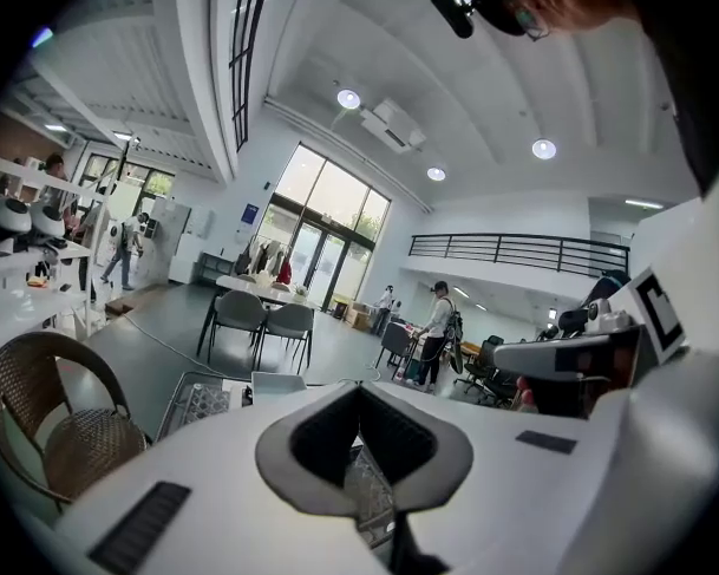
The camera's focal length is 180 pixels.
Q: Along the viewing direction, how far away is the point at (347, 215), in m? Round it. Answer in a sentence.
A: It's 5.5m away.
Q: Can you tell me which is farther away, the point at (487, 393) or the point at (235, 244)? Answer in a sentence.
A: The more distant is the point at (235, 244).
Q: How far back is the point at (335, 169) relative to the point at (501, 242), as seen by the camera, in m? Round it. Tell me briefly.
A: About 1.2m further away.
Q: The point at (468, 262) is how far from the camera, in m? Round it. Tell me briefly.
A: Roughly 4.4m.
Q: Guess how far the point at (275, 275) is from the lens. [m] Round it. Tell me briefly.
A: Around 4.2m.
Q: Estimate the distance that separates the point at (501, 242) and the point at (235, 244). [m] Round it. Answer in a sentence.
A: I'd say 6.7m.
